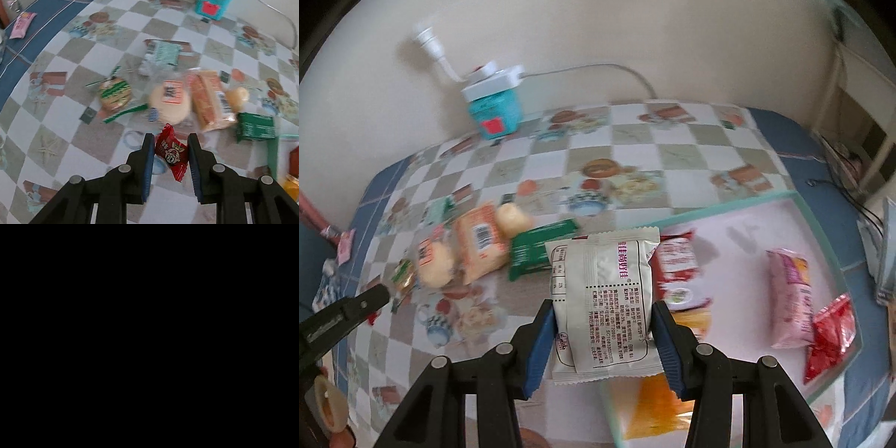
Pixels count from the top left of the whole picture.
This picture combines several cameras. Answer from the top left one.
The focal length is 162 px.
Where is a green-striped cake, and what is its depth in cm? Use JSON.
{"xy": [115, 93], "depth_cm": 22.0}
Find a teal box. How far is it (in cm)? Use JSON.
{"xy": [212, 0], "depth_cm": 32.5}
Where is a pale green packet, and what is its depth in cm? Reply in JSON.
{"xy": [160, 54], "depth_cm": 25.6}
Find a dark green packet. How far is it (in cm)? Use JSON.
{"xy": [255, 130], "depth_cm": 22.2}
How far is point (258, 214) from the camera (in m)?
0.052
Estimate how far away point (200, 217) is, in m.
0.176
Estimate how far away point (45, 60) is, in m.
0.247
